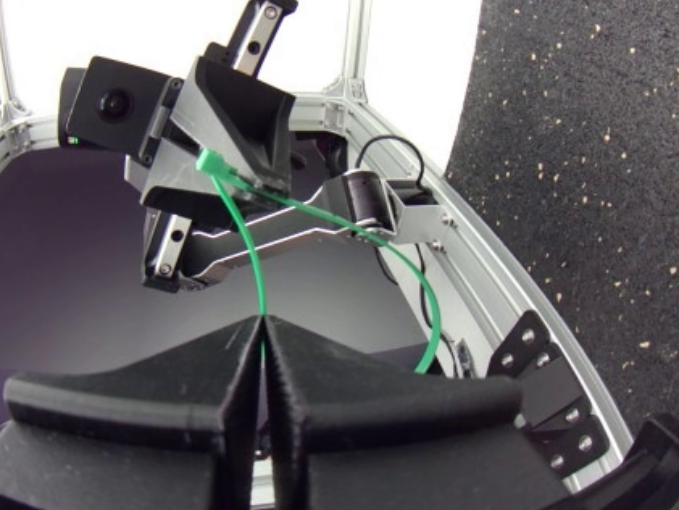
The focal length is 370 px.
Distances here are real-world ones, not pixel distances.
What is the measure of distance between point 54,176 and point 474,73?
3.334ft

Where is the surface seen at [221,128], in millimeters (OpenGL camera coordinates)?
(-36, 39, -104)

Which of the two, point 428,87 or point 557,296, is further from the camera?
point 428,87

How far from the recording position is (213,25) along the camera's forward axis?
0.57 m

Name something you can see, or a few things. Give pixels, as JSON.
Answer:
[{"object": "cable tie", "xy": [249, 242]}]

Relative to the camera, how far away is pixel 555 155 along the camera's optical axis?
29.0cm

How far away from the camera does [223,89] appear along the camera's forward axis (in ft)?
0.44

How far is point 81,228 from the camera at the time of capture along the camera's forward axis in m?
0.69

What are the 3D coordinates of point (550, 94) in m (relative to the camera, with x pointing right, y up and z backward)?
(0.205, 0.140, -0.277)

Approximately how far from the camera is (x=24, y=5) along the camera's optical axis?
1.268 feet

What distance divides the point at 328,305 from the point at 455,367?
0.40m

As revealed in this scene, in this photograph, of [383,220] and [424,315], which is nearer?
[383,220]

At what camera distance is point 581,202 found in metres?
0.27

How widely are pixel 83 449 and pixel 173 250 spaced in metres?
0.15

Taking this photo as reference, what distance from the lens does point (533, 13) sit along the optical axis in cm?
26.4

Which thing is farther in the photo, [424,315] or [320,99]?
[320,99]

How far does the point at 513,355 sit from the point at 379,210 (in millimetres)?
215

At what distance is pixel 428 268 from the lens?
54.8 cm
